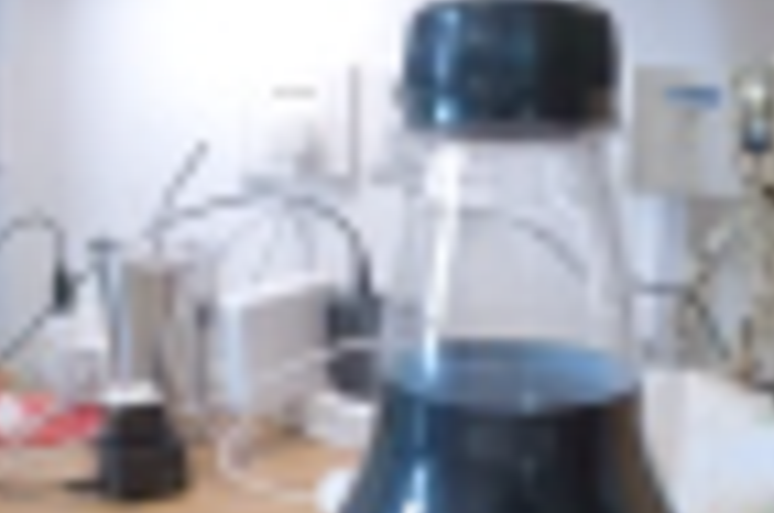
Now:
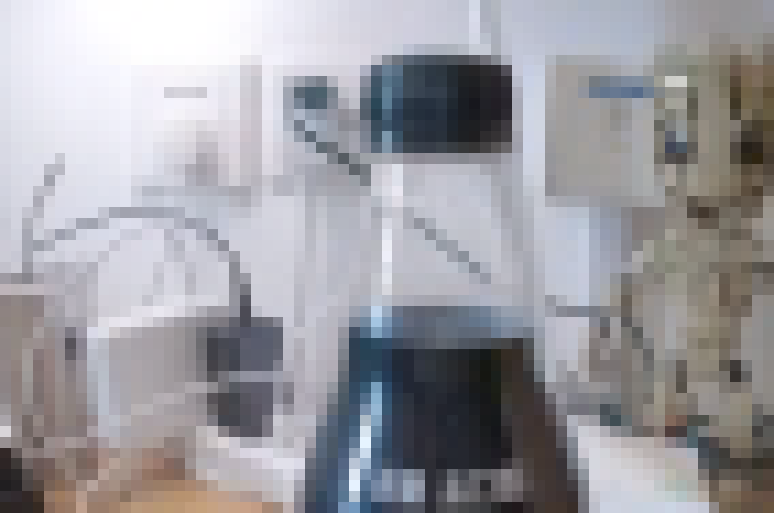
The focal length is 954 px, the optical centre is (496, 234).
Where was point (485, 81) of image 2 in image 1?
moved
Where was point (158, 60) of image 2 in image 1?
[269, 61]
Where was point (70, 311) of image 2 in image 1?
[202, 283]
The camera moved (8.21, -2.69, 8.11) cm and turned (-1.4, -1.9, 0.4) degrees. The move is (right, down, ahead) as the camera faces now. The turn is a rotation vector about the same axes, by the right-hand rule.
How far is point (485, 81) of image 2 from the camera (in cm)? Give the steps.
In image 1: it moved, so can't triangulate
Estimated depth ≈ 17.7 cm
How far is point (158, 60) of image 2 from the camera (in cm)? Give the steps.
In image 1: (269, 61)
Lens distortion: too large to triangulate
Estimated depth ≈ 61.7 cm
